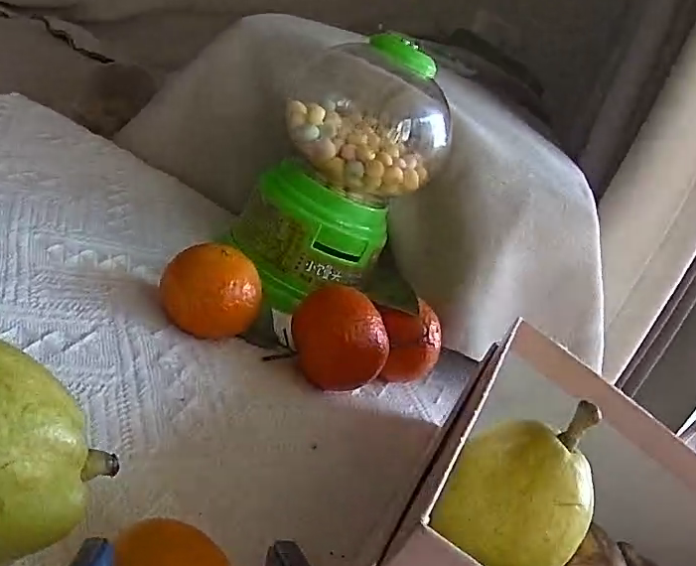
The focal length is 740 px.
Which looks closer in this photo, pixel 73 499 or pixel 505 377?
pixel 73 499

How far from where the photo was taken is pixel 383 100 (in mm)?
366

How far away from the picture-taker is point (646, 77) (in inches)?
22.97

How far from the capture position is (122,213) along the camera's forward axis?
0.382 meters

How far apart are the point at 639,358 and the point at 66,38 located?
82.6 cm

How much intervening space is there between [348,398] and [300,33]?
0.228 metres

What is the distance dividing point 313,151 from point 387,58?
0.062m

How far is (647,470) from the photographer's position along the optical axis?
320 millimetres

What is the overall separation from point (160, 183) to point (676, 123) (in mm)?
399

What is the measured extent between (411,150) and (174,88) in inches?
6.76

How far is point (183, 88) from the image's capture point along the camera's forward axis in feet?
1.461

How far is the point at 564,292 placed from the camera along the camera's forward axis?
40.1cm

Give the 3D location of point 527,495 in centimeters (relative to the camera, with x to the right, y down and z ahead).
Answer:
(6.1, 6.7, 23.2)

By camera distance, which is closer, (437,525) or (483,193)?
(437,525)

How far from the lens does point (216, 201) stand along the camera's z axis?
458mm

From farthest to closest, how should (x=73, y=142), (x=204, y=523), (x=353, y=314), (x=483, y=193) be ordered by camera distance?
(x=73, y=142) > (x=483, y=193) > (x=353, y=314) > (x=204, y=523)

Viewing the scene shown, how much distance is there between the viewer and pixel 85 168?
414 mm

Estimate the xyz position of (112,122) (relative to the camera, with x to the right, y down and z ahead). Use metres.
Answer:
(-0.165, -0.119, 0.509)

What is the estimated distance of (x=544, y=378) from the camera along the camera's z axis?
12.96 inches

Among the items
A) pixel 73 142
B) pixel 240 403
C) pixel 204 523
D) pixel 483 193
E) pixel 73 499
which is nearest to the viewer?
pixel 73 499

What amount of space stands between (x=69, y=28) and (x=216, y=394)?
34.83 inches

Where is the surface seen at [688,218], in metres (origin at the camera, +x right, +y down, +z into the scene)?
(0.284, -0.059, 0.566)

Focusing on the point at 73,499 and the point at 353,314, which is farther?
the point at 353,314
